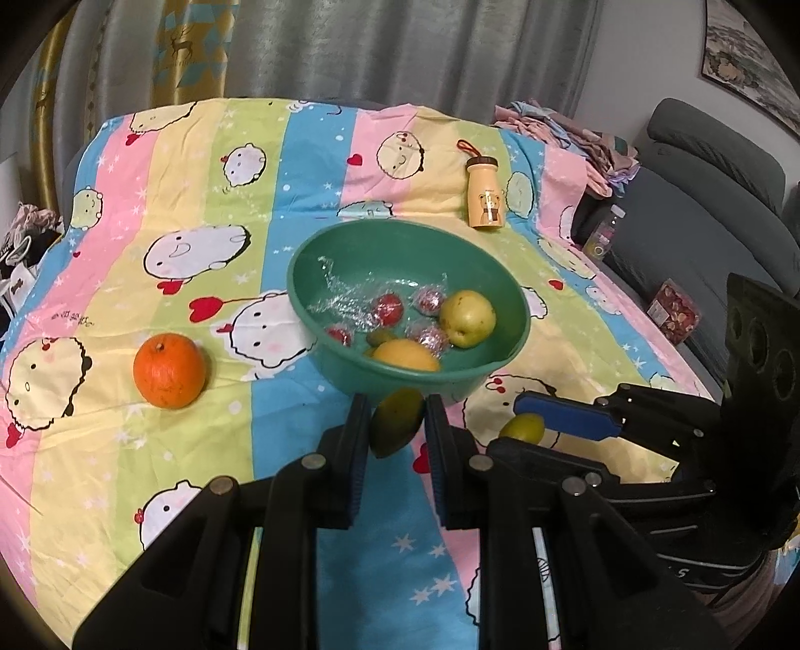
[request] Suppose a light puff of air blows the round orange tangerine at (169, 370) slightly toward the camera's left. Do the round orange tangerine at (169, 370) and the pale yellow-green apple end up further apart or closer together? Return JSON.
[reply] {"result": "further apart"}
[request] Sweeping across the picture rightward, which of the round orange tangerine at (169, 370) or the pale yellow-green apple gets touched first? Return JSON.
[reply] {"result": "the round orange tangerine"}
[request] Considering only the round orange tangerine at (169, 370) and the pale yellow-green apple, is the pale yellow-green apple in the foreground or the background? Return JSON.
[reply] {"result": "the background"}
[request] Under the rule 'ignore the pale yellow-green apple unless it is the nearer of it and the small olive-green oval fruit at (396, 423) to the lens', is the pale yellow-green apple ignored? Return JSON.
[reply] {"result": "yes"}
